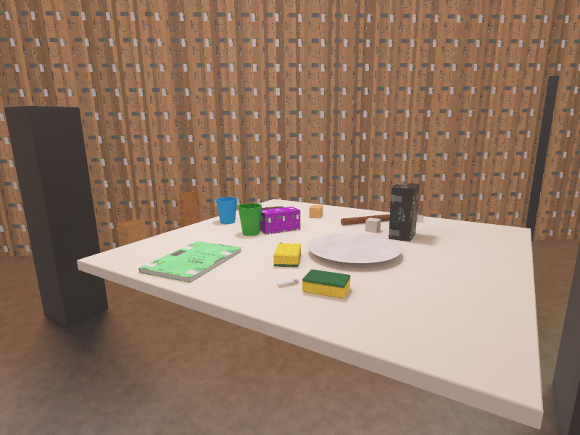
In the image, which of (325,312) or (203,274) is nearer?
(325,312)

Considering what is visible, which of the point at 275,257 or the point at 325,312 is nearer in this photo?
the point at 325,312

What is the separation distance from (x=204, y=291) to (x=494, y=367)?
56.4 cm

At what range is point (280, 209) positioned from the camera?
4.138ft

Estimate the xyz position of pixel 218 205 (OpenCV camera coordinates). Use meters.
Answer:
(-0.260, -0.044, 1.337)

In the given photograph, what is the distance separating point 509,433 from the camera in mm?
1563

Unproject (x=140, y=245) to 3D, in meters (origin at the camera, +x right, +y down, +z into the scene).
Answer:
(-0.459, 0.086, 1.126)

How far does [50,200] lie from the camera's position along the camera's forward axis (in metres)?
2.241

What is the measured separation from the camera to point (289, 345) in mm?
2203

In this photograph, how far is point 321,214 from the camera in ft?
4.729

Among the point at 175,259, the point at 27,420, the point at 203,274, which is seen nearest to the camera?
the point at 203,274

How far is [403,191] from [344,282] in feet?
1.501

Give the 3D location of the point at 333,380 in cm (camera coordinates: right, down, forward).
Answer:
(22.3, 84.3, 190.1)

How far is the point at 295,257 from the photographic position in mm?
935

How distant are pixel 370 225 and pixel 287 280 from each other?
494 mm

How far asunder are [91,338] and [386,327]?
223.8 cm

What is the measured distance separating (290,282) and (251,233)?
404 millimetres

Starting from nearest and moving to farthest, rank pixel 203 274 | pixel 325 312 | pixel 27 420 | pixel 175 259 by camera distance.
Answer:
1. pixel 325 312
2. pixel 203 274
3. pixel 175 259
4. pixel 27 420

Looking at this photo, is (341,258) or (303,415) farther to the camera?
(303,415)

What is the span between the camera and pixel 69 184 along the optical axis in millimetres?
2325

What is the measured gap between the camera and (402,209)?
44.11 inches

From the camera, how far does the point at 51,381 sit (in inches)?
75.27

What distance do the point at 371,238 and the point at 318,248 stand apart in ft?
0.595
